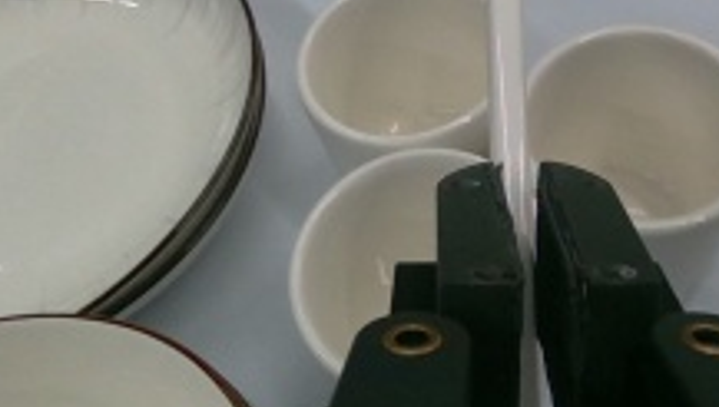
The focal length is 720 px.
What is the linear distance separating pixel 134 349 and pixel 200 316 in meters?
0.08

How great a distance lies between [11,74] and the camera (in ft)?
1.02

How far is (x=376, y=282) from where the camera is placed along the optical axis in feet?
0.68

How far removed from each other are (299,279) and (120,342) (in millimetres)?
41

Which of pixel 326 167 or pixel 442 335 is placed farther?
pixel 326 167

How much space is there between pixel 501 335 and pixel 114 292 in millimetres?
163

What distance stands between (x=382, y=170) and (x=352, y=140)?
0.01m

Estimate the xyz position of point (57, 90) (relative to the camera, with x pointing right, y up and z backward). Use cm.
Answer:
(-11.8, 4.5, -30.3)

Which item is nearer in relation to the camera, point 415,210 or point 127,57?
point 415,210

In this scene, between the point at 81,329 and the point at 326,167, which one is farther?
the point at 326,167

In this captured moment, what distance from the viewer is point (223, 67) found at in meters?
0.27

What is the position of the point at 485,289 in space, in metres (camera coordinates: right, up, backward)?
(0.013, -0.009, -0.075)

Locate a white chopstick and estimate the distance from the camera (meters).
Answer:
(505,34), 0.129 meters

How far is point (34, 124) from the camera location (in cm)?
29.7

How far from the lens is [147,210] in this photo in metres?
0.26

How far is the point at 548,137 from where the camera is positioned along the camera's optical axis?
0.672 ft

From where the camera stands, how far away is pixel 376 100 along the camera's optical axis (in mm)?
244

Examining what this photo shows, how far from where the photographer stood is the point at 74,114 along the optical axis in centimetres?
29.5
